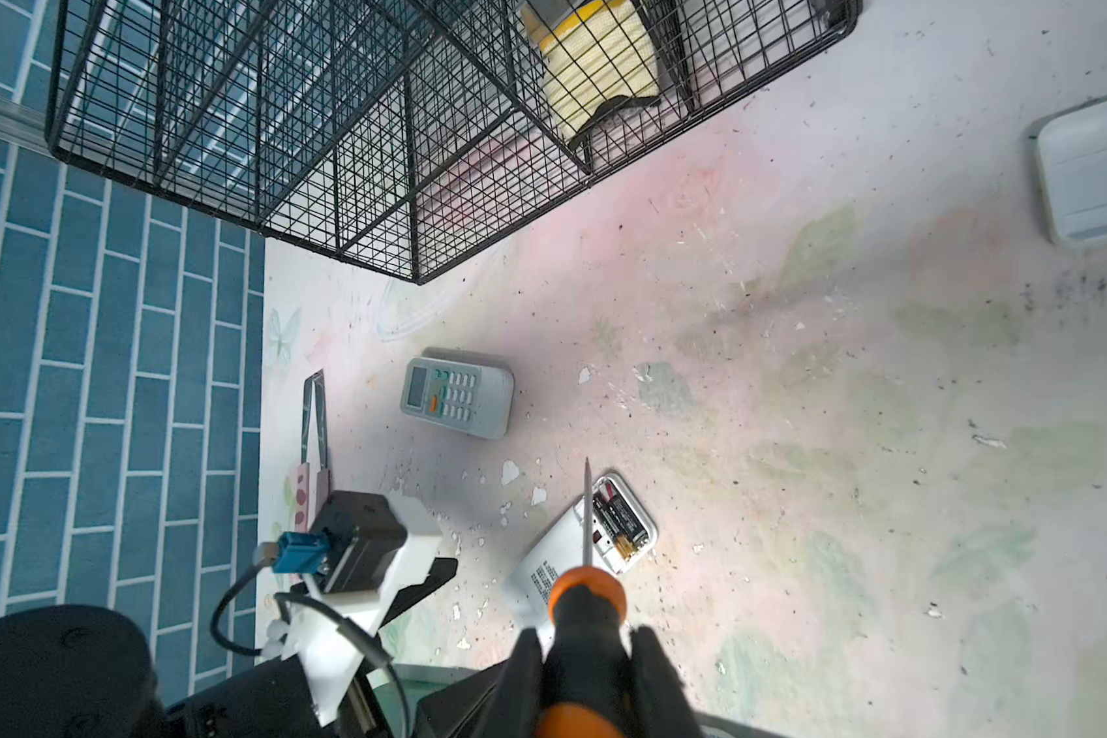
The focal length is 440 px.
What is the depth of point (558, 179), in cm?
36.4
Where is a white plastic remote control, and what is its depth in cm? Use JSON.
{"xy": [456, 394], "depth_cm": 38.6}
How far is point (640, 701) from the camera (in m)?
0.064
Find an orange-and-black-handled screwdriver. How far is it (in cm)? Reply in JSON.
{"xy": [586, 726], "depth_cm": 6.1}
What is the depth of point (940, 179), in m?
0.223
